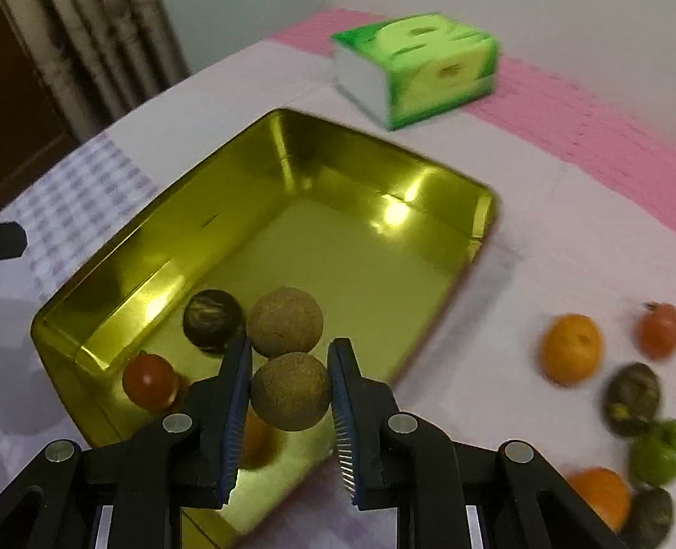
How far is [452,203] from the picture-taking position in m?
0.232

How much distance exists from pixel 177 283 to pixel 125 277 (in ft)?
0.119

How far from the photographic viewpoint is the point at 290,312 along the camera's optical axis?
0.119 m

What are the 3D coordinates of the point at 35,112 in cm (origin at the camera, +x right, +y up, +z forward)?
(-92.7, 49.7, 86.4)

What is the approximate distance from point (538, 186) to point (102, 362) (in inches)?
13.27

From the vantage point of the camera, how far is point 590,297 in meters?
0.215

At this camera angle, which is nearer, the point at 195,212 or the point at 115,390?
the point at 115,390

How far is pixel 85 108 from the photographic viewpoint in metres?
0.862

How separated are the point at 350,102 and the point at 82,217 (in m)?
0.273

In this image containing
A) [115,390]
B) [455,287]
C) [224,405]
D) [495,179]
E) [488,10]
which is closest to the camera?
[224,405]

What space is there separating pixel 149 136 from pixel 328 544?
0.386 metres

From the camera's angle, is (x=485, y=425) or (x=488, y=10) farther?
(x=488, y=10)

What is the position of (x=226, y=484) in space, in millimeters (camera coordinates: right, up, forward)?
(-21, -42, 68)

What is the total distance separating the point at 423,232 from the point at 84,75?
1076 millimetres

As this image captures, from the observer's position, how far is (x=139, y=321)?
0.755 ft

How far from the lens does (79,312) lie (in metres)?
0.208

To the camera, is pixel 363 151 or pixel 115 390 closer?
pixel 115 390

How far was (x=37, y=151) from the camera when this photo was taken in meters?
0.946

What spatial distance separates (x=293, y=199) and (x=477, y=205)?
13.0cm

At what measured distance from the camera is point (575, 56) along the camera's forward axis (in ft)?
1.049

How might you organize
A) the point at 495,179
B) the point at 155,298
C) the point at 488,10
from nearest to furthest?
the point at 155,298, the point at 495,179, the point at 488,10

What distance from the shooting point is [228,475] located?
2.74 inches

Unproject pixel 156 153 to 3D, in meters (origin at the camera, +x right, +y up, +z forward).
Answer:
(-0.171, 0.115, 0.331)
